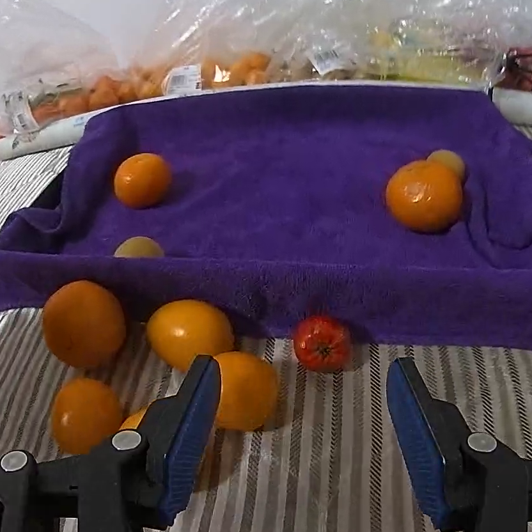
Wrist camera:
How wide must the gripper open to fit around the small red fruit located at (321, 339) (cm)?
roughly 2.3 centimetres
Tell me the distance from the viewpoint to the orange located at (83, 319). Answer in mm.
roughly 159 millimetres
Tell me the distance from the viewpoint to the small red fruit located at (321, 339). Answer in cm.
roughly 15.7 centimetres
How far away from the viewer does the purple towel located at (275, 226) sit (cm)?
roughly 23.1 centimetres
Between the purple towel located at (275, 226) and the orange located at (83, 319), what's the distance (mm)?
roughly 120 millimetres
